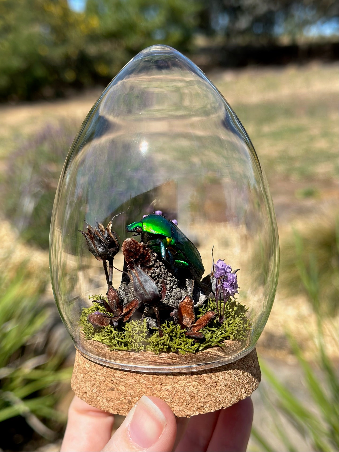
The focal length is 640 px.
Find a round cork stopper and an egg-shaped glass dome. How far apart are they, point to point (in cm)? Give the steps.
Round cork stopper: pixel (166, 386), depth ≈ 20.9 cm
Egg-shaped glass dome: pixel (162, 226), depth ≈ 21.3 cm
Offset in the image plane ≈ 5.3 cm
Depth offset = 21.3 − 20.9 = 0.4 cm
Distance = √(offset in the image plane² + depth offset²) = √(5.3² + 0.4²) = 5.3 cm
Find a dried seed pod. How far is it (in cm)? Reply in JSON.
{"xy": [191, 318], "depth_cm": 20.9}
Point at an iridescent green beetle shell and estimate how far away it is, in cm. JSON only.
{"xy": [171, 241], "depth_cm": 21.5}
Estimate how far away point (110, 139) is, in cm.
22.1
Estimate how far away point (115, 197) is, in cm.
22.0
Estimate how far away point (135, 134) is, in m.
0.219
